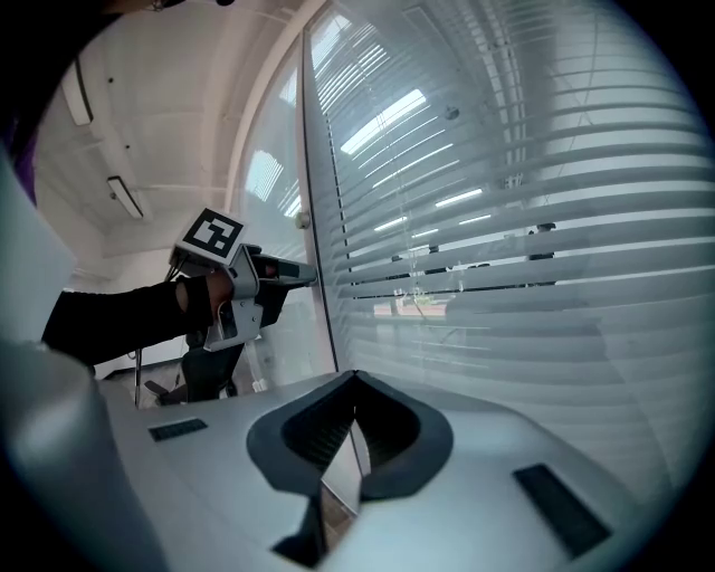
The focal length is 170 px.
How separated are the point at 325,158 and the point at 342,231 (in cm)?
14.9

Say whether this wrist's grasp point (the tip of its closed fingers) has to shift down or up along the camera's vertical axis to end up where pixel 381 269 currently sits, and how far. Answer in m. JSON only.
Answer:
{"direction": "up", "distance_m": 0.075}

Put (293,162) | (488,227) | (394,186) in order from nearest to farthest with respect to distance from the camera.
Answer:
(488,227) → (394,186) → (293,162)

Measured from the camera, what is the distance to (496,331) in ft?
0.402

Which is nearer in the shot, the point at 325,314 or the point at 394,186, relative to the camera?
the point at 394,186

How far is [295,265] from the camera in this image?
233 millimetres

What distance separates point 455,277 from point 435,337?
0.069m

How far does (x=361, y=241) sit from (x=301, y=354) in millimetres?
345

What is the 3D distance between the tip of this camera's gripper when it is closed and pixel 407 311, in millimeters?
112

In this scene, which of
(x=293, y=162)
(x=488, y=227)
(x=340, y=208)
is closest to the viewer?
(x=488, y=227)

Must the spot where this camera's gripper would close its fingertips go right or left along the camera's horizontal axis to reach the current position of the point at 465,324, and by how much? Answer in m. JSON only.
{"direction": "right", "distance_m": 0.112}

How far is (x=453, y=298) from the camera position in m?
0.151

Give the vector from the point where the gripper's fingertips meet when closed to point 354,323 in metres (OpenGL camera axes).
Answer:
(0.004, -0.004, -0.154)

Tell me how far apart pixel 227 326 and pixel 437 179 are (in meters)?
0.272

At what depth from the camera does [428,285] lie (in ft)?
0.555

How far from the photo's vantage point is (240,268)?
0.163m

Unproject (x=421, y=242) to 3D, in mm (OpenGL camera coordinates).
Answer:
(69, 47, -169)

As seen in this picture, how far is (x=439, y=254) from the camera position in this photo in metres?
0.156

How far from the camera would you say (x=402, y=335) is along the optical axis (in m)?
0.201

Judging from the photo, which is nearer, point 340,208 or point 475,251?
point 475,251

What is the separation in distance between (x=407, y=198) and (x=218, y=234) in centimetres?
21.2

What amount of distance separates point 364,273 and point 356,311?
60 mm

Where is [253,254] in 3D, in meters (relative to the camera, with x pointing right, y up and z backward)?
(-0.126, 0.040, -0.185)

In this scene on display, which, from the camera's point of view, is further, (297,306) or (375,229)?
(297,306)

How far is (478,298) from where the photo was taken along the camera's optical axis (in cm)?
13.3

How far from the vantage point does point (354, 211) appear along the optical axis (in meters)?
0.231

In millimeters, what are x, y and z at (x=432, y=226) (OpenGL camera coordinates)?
(77, 62, -156)
